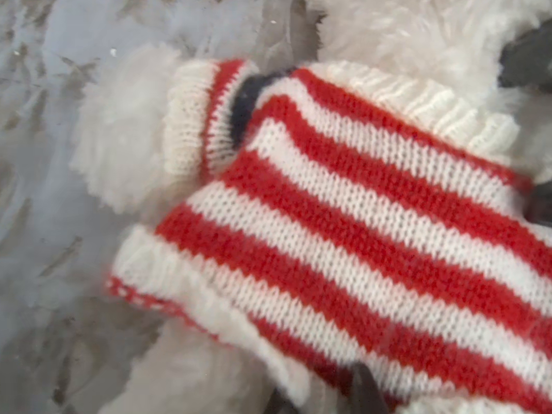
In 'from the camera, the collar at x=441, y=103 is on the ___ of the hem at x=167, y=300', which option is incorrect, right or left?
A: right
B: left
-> B
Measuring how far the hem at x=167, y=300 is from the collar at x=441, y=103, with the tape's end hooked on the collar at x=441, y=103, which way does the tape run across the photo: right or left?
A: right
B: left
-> B
